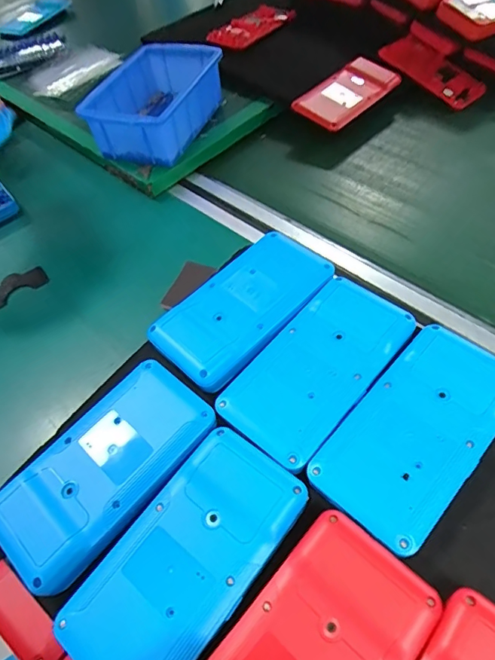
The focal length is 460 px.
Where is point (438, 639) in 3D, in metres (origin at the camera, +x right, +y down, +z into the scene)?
(0.077, 0.125, 0.182)

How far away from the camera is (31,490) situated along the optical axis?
242 mm

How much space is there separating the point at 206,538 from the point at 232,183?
1.167ft

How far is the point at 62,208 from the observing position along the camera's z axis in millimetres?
491

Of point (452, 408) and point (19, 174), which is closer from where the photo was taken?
point (452, 408)

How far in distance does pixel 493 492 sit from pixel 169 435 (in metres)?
0.169

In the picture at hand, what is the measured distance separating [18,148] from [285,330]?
47.6 cm

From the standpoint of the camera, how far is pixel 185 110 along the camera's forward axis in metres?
0.451

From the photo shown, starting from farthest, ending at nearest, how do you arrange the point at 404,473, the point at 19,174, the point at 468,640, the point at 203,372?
the point at 19,174
the point at 203,372
the point at 404,473
the point at 468,640

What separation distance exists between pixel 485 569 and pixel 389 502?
0.169 feet

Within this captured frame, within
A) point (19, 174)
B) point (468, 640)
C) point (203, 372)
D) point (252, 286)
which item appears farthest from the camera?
point (19, 174)

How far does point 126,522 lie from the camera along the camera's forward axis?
0.231m

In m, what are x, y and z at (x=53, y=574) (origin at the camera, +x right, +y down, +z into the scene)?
(-0.093, 0.117, 0.218)

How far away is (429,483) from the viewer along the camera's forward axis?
0.713ft

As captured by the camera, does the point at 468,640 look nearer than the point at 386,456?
Yes

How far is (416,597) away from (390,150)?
42.1 cm

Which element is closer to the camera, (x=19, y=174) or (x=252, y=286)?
(x=252, y=286)

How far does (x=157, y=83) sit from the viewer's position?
1.687ft

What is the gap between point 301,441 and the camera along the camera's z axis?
0.240 meters

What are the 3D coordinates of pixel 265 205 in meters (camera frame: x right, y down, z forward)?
(0.018, -0.120, 0.442)

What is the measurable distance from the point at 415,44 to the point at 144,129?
1.164 feet

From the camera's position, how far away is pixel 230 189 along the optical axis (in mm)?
463

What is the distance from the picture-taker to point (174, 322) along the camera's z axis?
0.293 meters
